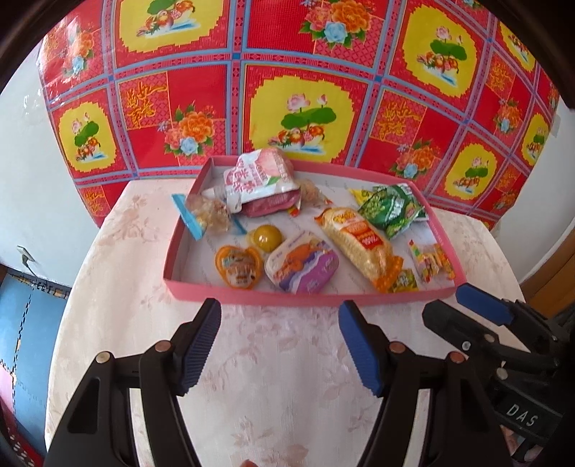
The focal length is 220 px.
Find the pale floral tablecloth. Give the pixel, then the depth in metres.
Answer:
(280, 377), 0.133 metres

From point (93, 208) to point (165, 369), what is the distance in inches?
14.70

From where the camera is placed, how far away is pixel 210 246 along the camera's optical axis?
19.4cm

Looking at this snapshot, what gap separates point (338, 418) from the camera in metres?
0.12

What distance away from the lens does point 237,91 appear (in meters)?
0.18

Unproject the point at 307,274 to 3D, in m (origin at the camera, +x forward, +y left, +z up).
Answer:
(0.167, -0.022, -0.023)

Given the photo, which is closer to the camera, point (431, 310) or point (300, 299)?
point (431, 310)

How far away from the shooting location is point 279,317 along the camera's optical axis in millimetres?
163

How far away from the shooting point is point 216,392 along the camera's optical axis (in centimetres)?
12.1

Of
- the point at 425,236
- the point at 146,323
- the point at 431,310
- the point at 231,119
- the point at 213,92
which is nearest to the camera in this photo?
the point at 431,310

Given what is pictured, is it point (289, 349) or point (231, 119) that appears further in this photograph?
point (231, 119)

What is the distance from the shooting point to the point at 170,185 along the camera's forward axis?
0.25 m

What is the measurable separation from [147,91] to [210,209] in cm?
16.2

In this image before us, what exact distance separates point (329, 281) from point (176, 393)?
6.03 inches

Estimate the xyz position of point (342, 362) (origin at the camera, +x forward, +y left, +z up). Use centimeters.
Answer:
(14.3, -4.8, -8.8)

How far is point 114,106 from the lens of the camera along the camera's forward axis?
0.541ft

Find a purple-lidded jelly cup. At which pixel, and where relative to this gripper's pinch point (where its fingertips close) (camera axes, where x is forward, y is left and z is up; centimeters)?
[304, 268], offset (3.8, -2.0, 1.7)

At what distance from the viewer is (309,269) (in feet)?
0.56

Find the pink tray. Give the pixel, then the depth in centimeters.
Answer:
(201, 287), 13.9 centimeters

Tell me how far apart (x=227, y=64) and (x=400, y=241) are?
26.8cm
